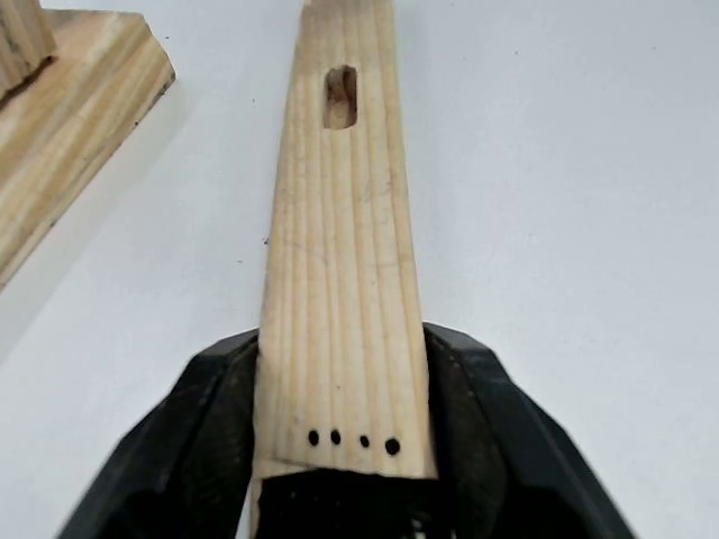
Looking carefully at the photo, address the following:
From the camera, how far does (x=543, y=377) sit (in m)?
0.098

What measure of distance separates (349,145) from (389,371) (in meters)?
0.075

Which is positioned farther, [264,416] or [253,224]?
[253,224]

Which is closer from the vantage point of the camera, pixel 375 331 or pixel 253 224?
pixel 375 331

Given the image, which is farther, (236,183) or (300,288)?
(236,183)

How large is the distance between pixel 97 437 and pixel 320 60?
0.483ft

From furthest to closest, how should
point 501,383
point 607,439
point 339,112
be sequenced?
1. point 339,112
2. point 607,439
3. point 501,383

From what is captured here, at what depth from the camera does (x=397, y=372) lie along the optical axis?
0.080 metres

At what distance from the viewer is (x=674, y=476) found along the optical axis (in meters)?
0.086

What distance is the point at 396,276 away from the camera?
0.299ft

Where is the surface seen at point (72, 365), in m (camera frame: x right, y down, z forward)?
(-0.090, 0.021, 0.109)

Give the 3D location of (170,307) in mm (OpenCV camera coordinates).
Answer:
(-62, 3, 115)

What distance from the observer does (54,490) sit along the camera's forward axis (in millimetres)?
93

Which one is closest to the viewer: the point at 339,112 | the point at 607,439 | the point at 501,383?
the point at 501,383

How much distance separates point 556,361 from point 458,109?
0.108 meters

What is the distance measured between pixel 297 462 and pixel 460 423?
3.6 cm

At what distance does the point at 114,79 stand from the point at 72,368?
0.399 ft

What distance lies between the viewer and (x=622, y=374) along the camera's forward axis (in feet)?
0.322

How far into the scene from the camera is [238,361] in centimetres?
7.5

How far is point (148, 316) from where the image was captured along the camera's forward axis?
0.375 ft

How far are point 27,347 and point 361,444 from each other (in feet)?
0.385

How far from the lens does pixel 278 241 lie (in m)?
0.101

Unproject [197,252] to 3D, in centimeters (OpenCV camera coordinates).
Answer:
(-5.7, -1.7, 12.4)
